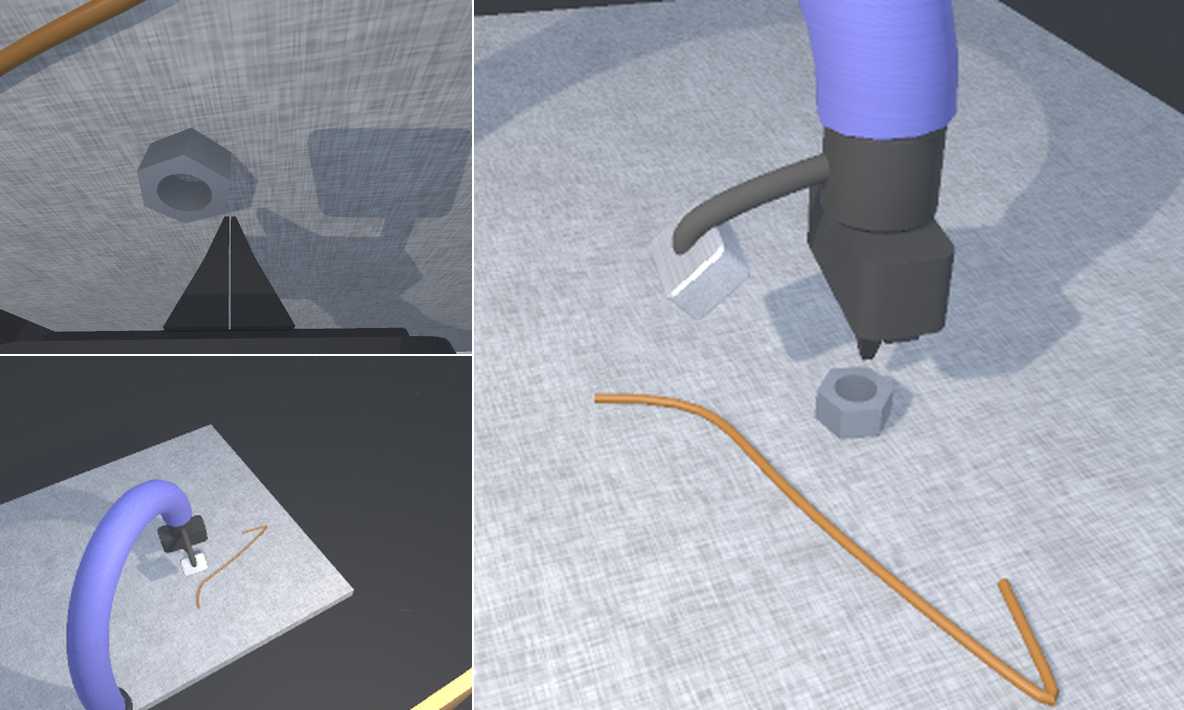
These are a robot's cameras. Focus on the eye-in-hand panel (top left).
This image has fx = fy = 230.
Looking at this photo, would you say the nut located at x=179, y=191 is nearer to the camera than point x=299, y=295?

yes

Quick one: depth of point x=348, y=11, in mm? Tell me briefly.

From the lens, point x=348, y=11 is about 73 millimetres away.

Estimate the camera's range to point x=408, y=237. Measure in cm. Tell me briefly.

The range from the camera to point x=408, y=237 is 16.1 centimetres.

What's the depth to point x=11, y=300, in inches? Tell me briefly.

The range from the camera to point x=11, y=300 is 9.7 inches.

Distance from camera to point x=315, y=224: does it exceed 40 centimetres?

no

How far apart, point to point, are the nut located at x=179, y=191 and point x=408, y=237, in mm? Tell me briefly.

The real-world distance between the nut located at x=179, y=191 and point x=408, y=237 is approximately 162 millimetres.

